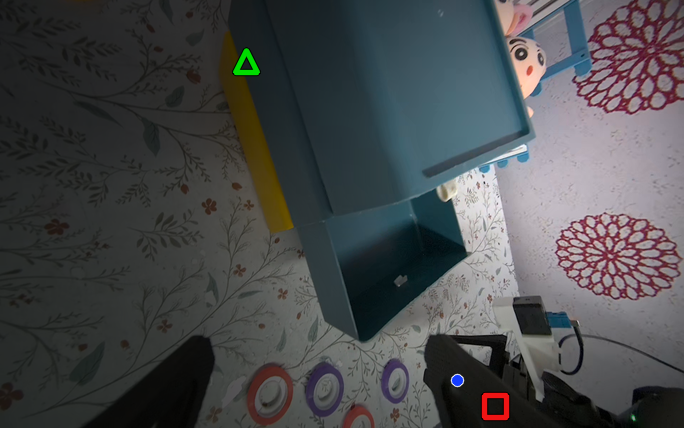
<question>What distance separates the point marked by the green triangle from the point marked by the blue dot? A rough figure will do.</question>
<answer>roughly 259 millimeters</answer>
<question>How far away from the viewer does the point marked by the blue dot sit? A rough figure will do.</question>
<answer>roughly 77 millimeters</answer>
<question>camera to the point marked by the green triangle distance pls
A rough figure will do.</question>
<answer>roughly 222 millimeters</answer>
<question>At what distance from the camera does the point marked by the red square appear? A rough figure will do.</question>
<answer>roughly 62 millimeters</answer>
